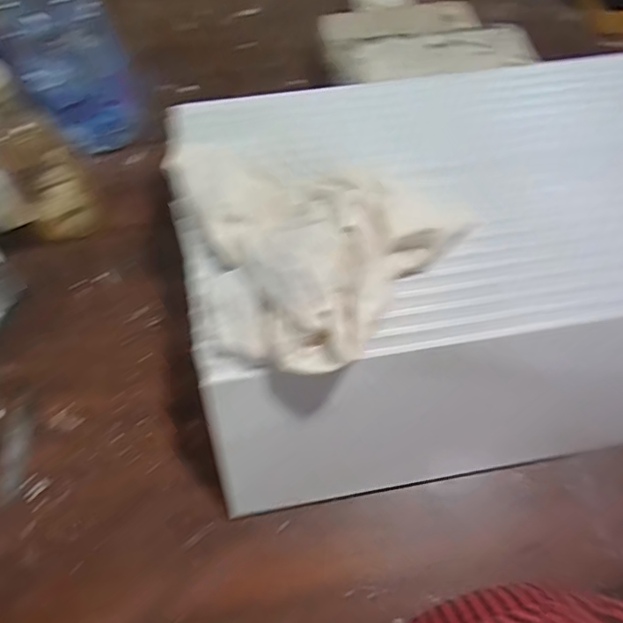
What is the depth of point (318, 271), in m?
0.423
